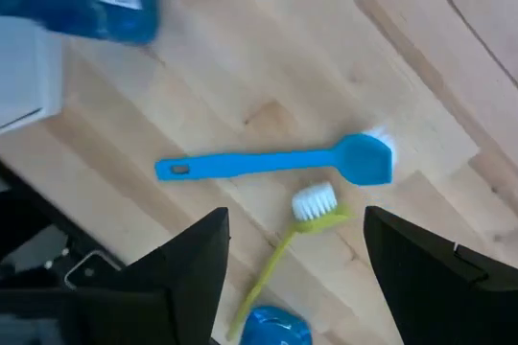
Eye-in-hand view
- The distance from the gripper fingertips to the blue dish brush at (x=276, y=165) is what?
[A] 0.272 meters
[B] 0.146 meters
- B
